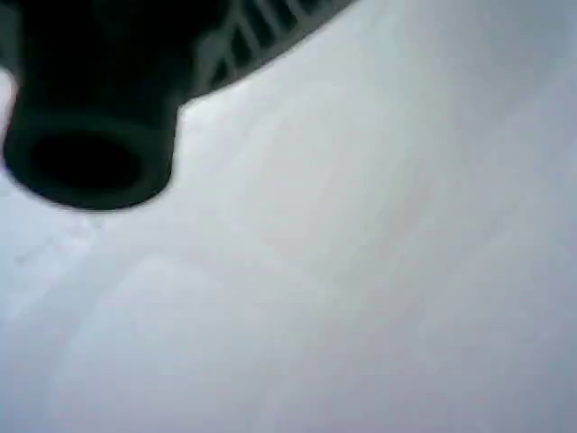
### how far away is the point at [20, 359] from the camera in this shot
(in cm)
25.2

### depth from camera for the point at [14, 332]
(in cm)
25.0

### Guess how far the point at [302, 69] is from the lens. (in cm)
25.1

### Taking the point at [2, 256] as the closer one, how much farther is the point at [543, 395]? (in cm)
4.9

